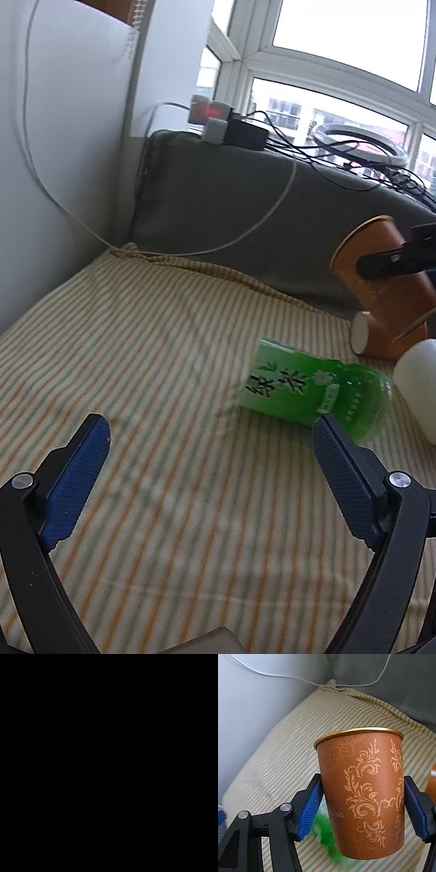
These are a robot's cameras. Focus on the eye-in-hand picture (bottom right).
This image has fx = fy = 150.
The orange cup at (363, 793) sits 0.079 m from the camera.
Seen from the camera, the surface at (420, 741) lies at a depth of 0.223 m.
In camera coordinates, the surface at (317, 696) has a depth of 0.386 m.
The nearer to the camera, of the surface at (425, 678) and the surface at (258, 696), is the surface at (425, 678).
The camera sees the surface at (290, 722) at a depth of 0.372 m.
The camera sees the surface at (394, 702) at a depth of 0.275 m.
